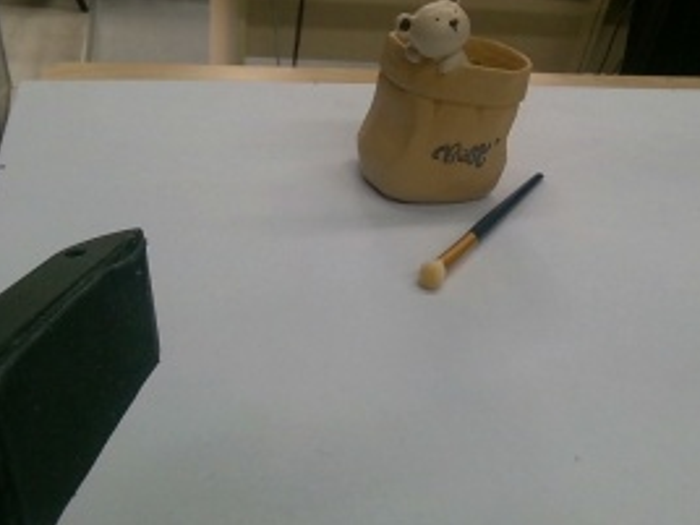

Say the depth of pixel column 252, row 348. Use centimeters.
20.6cm.

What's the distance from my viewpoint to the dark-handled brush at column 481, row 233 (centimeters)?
28.1cm.

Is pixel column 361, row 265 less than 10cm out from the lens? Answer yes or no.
No.

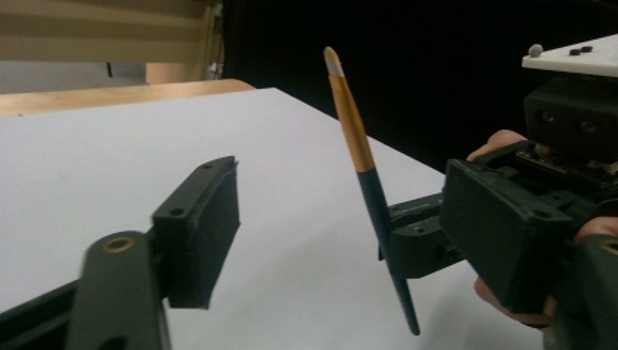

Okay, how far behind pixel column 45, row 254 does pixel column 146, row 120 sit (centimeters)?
18.0cm.

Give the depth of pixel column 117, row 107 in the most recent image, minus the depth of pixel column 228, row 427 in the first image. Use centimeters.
21.1cm.

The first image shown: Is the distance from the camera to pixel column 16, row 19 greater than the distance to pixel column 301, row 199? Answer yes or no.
Yes.

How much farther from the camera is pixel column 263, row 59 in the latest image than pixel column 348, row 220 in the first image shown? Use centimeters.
110.6cm.

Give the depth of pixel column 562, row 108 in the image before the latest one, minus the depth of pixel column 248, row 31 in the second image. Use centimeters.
-92.9cm.

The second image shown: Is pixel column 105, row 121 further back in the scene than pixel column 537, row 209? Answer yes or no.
Yes.

